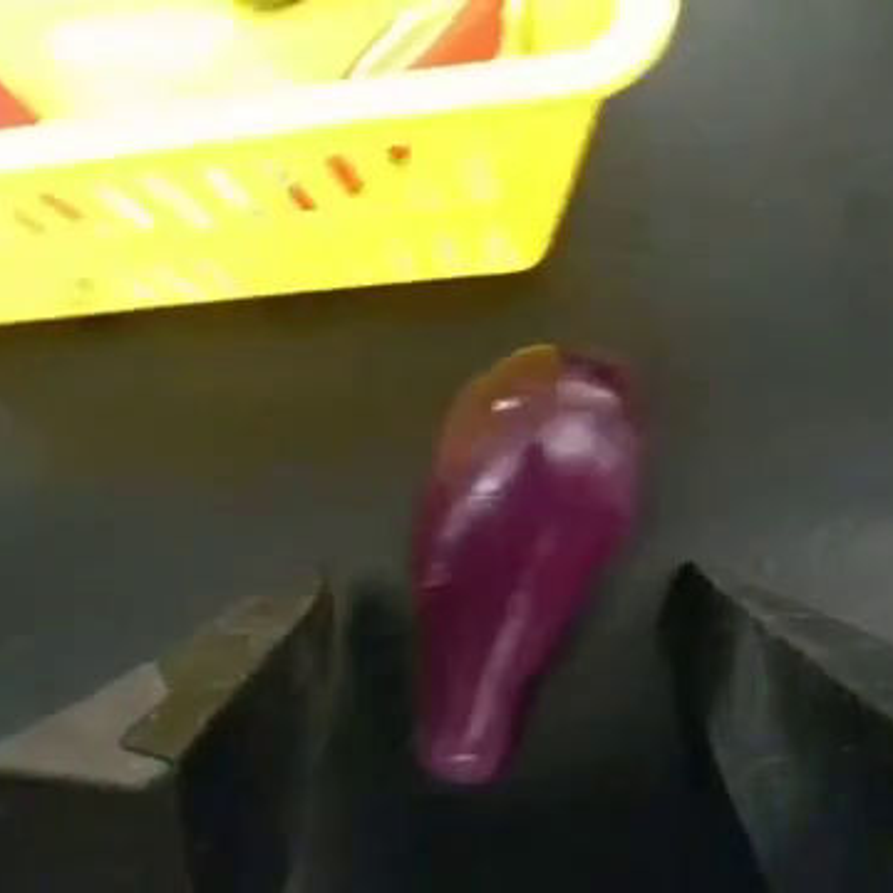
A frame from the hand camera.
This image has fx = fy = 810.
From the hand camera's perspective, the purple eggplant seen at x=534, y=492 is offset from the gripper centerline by 2 centimetres up.
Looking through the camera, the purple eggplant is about 10 centimetres away.
